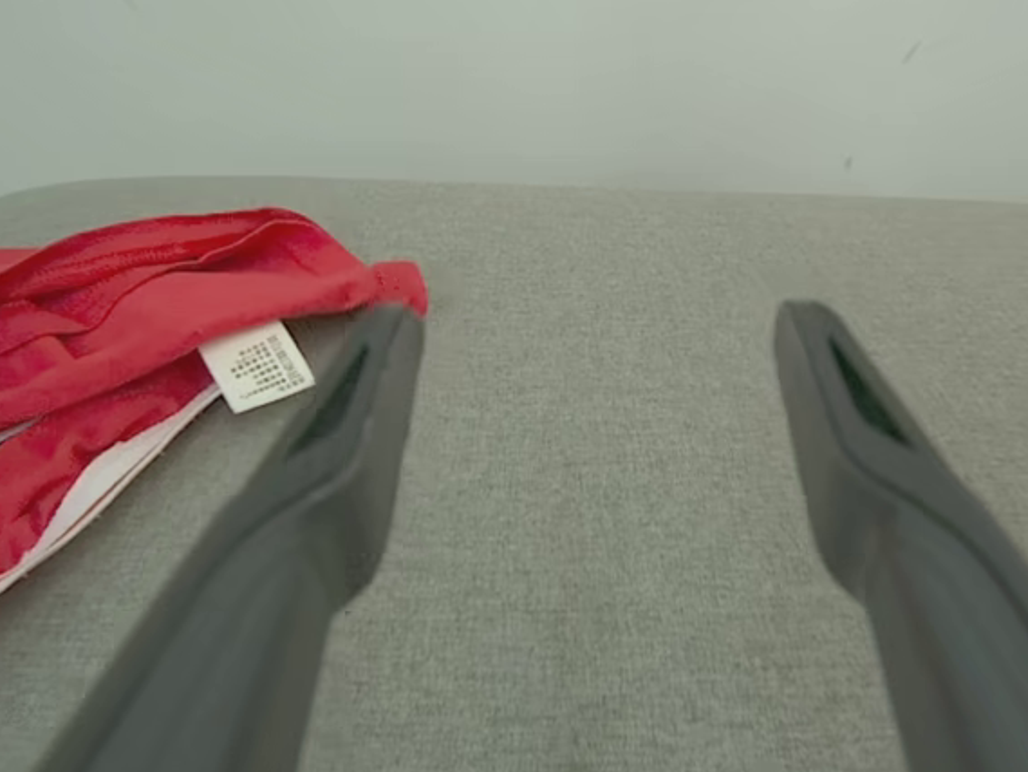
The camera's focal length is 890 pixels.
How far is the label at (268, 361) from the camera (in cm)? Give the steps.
Physical span ~ 2.7 cm
Opposite edges: (215, 381), (300, 350)
Span in the image = sqrt((300 - 215)**2 + (381 - 350)**2) = 90 px
Depth = focal length * physical span / span in the image = 890 * 2.7 / 90 = 26.7 cm
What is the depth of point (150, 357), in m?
0.266
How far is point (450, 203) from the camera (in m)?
0.426
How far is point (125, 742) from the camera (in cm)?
5.6
